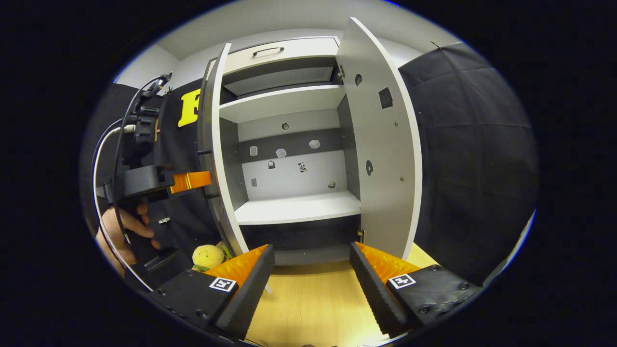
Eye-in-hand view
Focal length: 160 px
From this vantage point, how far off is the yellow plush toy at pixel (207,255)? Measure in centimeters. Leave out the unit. 43.2
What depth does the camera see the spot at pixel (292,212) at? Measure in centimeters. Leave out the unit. 44.8
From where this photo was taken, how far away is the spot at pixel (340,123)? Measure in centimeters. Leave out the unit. 55.6
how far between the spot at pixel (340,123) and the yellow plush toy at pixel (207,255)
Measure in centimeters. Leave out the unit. 79.2
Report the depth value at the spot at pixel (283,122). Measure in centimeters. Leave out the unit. 57.4
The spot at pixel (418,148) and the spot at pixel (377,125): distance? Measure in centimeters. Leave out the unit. 10.8
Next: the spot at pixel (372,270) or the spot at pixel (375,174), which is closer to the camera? spot at pixel (372,270)
